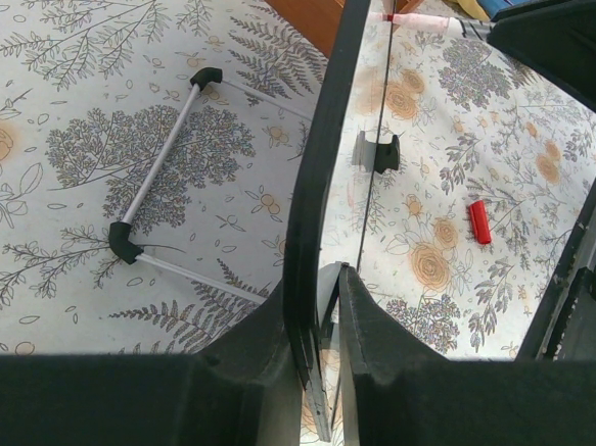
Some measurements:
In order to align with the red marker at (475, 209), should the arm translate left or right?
Right
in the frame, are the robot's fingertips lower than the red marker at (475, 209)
Yes
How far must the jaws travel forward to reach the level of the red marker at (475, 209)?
18.8cm
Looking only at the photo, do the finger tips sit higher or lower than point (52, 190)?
Lower
